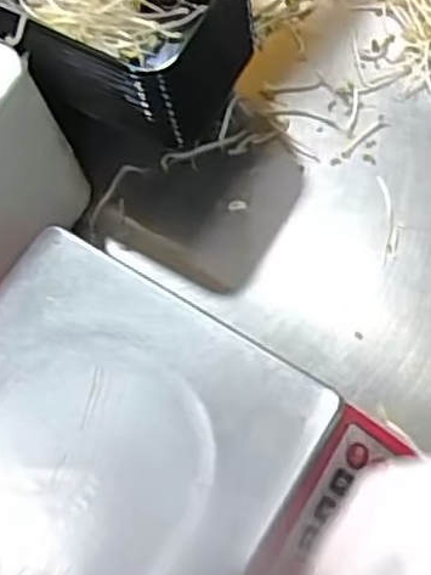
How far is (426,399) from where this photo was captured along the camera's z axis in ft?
1.868

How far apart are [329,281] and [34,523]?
26.7 cm

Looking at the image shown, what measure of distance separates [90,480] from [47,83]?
0.985 feet

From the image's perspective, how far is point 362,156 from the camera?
639mm

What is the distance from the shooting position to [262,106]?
2.183 feet

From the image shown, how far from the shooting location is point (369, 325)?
591 mm

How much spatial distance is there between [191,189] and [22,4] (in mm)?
191

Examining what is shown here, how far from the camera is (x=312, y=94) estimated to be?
26.25 inches

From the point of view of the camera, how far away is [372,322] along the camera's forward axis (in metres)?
0.591

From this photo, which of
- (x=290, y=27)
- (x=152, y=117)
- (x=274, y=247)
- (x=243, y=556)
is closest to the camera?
(x=243, y=556)

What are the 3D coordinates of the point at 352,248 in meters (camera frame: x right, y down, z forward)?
(0.106, -0.030, 0.614)

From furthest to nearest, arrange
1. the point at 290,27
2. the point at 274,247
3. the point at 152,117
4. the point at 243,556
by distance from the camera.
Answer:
the point at 290,27 → the point at 274,247 → the point at 152,117 → the point at 243,556

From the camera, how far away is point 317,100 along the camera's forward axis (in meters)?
0.664

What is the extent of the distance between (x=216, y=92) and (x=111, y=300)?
0.769ft

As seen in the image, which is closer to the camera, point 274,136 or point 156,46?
point 156,46

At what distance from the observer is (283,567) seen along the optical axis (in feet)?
1.551

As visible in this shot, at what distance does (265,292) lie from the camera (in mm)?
606

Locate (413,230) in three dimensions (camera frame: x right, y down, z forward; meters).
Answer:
(0.154, -0.044, 0.616)

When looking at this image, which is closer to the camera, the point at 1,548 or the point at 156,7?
the point at 1,548

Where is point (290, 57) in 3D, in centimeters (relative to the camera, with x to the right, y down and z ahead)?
(6.5, -20.0, 68.0)

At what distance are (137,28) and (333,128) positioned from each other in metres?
0.179

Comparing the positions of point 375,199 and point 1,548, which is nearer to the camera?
point 1,548

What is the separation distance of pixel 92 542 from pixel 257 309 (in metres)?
0.214
